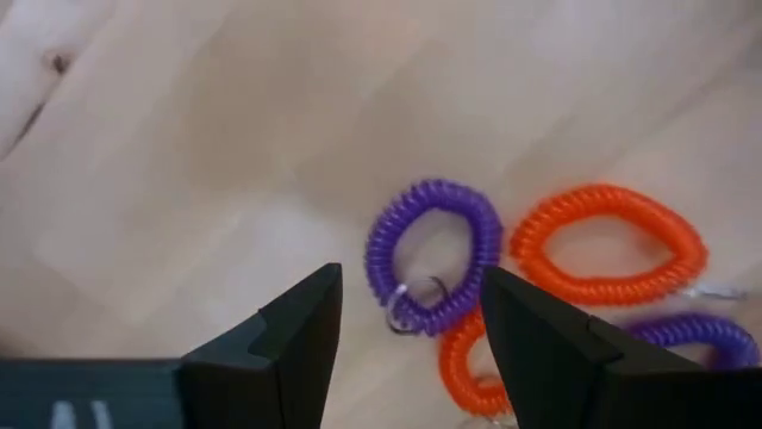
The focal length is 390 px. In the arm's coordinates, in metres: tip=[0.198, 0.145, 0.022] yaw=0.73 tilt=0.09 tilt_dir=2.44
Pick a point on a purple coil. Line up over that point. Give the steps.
Purple coil: at (435, 250)
Where the gripper would land: (413, 247)
Error right in the picture ≈ 0.008 m
Error up in the picture ≈ -0.002 m
Picture right, in the arm's axes = (cos(yaw), sin(yaw)) = (cos(0.73), sin(0.73)) = (0.745, 0.667)
Picture up, in the arm's axes = (-sin(yaw), cos(yaw)) = (-0.667, 0.745)
Move = error right × picture right + error up × picture up = 0.008 × (0.745, 0.667) + (-0.002) × (-0.667, 0.745) = (0.007, 0.004) m
Target = tip + move = (0.198, 0.145) + (0.007, 0.004) = (0.205, 0.149) m
Length of the move = √(0.007² + 0.004²) = 0.008 m
Lined up before the move (within 0.02 m)? 0.008 < 0.02, so yes
